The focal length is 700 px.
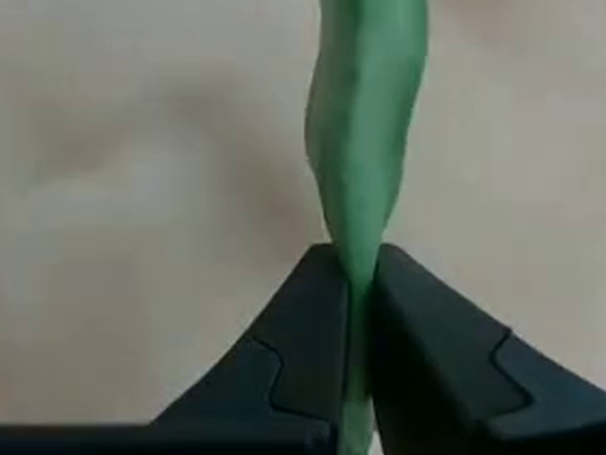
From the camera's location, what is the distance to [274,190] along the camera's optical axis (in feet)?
0.515

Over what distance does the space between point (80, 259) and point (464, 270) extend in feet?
0.283

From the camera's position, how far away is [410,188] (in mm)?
157

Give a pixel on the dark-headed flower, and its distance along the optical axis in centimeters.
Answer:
[365, 61], 9.6 centimeters

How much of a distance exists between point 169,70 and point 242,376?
10.3cm

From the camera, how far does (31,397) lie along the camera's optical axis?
0.162m

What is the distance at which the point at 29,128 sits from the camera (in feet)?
0.512

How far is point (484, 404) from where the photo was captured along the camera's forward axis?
0.064 m

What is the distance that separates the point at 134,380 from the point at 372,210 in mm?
87

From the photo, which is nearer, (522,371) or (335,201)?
(522,371)

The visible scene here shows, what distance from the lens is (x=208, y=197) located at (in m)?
0.157

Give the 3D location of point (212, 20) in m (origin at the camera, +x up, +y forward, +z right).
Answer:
(0.047, 0.153, -0.020)

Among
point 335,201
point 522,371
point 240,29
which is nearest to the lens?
point 522,371

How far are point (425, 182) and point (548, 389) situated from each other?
0.310 feet

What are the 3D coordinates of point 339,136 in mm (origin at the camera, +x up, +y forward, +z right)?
(13, 97, 5)

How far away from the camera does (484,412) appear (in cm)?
6.2

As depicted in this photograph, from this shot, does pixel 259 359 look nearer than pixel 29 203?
Yes

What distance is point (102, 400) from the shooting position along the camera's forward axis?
0.531 feet
